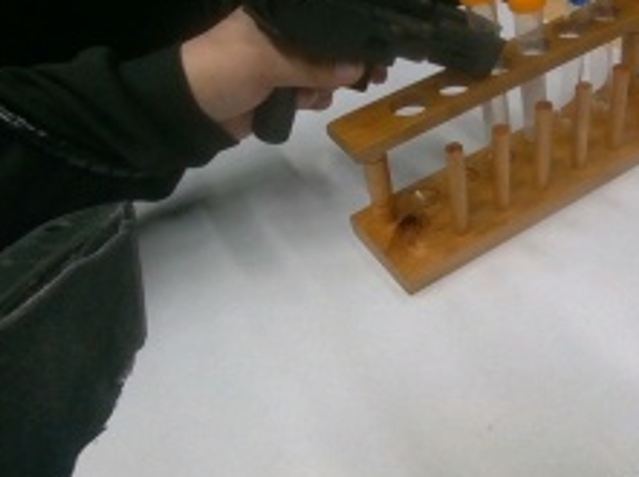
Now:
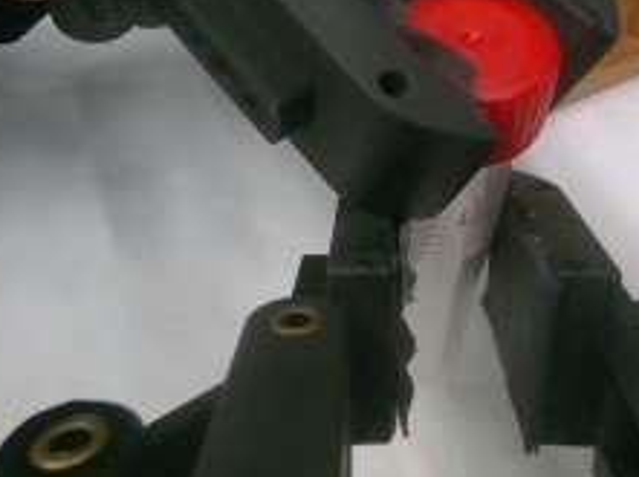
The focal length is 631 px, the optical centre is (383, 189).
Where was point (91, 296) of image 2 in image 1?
[118, 458]
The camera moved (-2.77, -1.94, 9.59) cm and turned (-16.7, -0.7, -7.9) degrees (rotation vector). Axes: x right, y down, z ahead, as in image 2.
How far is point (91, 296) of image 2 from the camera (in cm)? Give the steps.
Match in image 1: (118, 458)
Lens distortion: small
Corrected for the turn = (118, 458) rotated by (16.7, 0.7, 7.9) degrees = (125, 225)
Shift in y = 225 - 296 = -71 px
Pixels from centre = 225 - 189 = 36 px
Depth = (focal length · move down - pixels from centre · move ahead) / shift = (631 · (-1.94) - 36 · 9.59) / (-71) = (-1224.14 - 345.24) / (-71) = -1569.38 / (-71) = 22.1 cm
